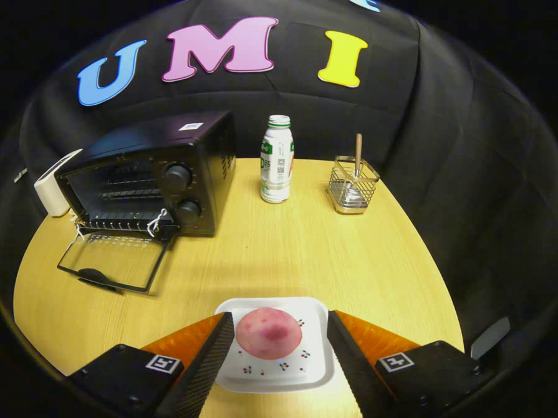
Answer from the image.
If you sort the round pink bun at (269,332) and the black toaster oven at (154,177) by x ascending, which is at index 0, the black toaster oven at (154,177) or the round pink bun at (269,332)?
The black toaster oven.
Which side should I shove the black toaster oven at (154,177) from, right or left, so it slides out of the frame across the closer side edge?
Right.
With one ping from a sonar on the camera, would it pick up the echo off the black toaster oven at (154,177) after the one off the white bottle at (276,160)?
No.
